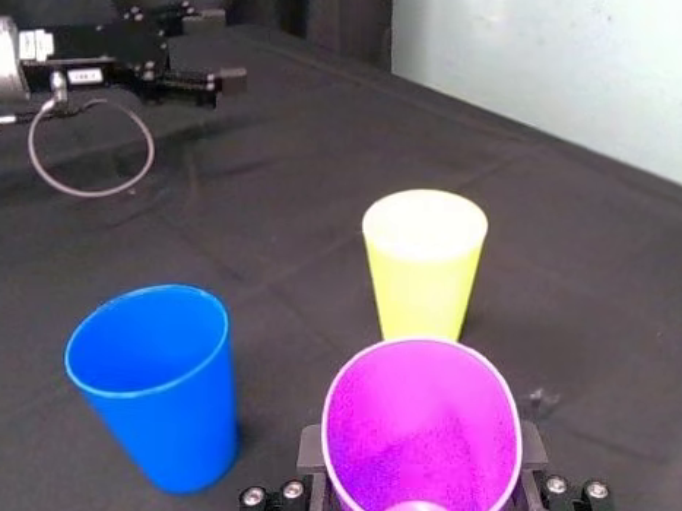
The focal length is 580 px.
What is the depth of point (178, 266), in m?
0.407
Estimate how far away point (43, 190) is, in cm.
49.5
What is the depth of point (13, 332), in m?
0.355
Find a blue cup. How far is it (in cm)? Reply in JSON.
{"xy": [148, 356], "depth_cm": 27.0}
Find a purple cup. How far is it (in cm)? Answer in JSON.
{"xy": [421, 418], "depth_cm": 19.4}
